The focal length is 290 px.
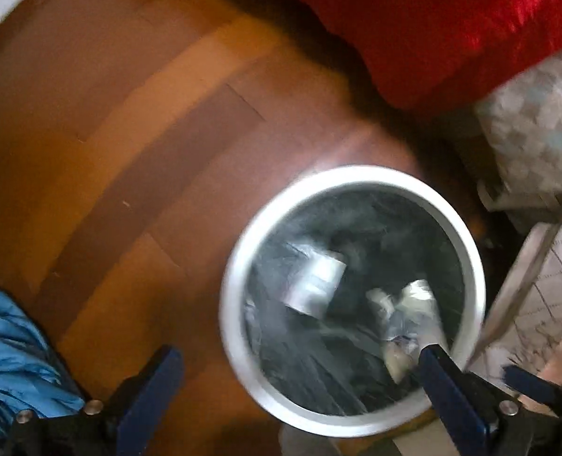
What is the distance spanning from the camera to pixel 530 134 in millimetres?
259

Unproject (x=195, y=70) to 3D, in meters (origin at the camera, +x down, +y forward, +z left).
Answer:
(-0.309, 0.483, 0.168)

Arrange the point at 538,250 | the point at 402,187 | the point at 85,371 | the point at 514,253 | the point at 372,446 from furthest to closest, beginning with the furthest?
1. the point at 514,253
2. the point at 85,371
3. the point at 538,250
4. the point at 372,446
5. the point at 402,187

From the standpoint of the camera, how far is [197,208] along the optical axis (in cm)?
47.0

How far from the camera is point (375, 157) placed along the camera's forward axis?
1.642 feet

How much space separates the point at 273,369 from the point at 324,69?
1.716ft

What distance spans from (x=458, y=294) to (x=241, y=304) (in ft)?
0.686

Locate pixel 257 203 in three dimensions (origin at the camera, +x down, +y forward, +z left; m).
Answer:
(-0.042, 0.479, 0.039)

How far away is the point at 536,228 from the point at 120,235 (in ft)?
2.337

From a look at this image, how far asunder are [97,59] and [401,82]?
2.037 ft

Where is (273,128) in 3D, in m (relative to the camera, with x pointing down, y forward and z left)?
(-0.177, 0.488, 0.014)

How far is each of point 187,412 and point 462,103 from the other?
709 millimetres

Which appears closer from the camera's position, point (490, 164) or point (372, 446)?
point (372, 446)

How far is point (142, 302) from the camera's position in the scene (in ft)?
1.483

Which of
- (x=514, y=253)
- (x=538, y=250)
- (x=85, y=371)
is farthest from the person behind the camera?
(x=514, y=253)

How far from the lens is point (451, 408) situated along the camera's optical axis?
0.223ft

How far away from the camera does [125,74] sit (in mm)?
471

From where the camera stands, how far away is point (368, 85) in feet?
1.663

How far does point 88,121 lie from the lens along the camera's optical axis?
0.459 metres

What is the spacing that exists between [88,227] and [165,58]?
0.360 m

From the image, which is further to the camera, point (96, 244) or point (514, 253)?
point (514, 253)

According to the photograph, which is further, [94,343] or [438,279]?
[94,343]

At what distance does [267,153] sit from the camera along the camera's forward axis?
1.591 feet
